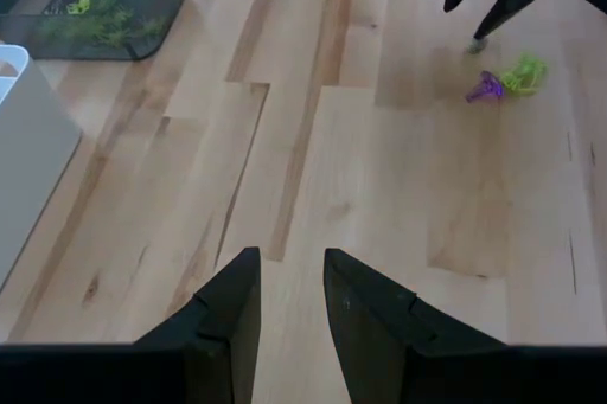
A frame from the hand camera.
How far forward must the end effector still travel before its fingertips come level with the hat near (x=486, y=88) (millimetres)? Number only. 198
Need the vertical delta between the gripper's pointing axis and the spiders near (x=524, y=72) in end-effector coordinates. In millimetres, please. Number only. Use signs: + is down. -47
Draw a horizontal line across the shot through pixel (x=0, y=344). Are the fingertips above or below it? above
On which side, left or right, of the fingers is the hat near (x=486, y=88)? right
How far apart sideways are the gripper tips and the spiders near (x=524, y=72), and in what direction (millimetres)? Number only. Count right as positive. 184
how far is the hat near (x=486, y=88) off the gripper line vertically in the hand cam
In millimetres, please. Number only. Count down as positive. -35
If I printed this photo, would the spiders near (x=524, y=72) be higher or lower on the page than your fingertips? higher
